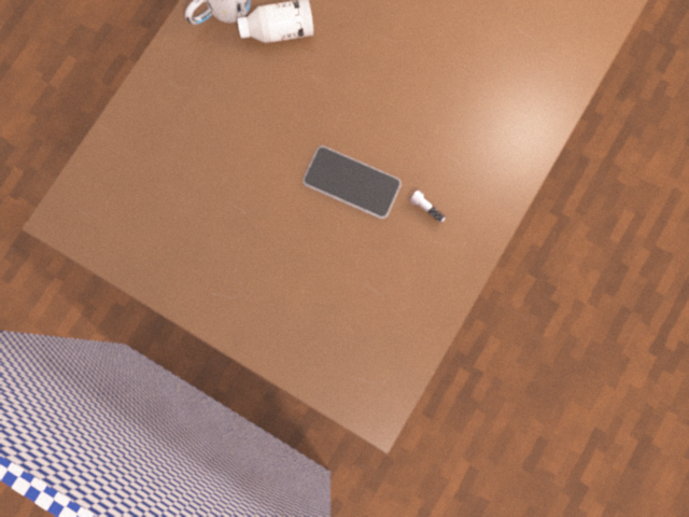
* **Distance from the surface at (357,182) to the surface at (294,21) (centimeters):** 27.0
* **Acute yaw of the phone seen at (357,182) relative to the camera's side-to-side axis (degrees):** 24
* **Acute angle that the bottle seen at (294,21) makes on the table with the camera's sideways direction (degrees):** 10
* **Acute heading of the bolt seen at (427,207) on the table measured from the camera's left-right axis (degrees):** 41
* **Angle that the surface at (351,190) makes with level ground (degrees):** 0
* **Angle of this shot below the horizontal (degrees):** 81
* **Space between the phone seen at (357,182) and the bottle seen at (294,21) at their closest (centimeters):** 18.0
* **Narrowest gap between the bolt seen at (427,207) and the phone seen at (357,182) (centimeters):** 2.1
